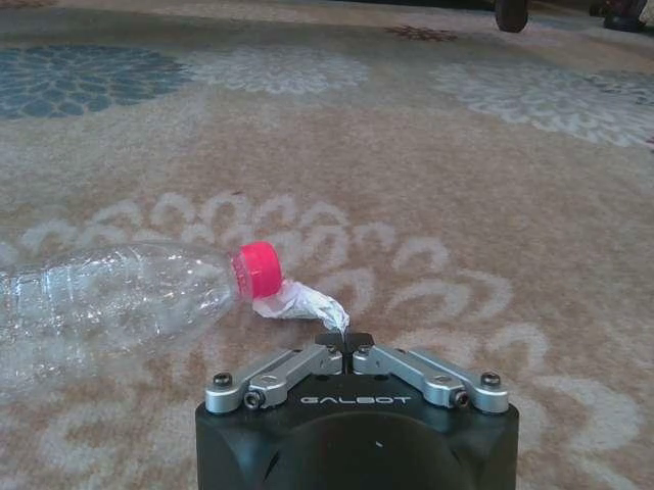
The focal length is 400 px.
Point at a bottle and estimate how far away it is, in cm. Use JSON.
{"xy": [85, 313], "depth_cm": 18.1}
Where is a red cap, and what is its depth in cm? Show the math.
Pixel: (258, 267)
Opposite edges: (251, 243), (264, 296)
Size in pixels = √((264 − 251)² + (296 − 243)²) = 55 px
Physical size ≈ 3.2 cm
Distance = focal length × physical size / size in pixels = 400 × 3.2 / 55 = 23.3 cm
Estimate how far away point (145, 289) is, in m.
0.196
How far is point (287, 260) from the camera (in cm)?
28.7
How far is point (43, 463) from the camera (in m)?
0.170
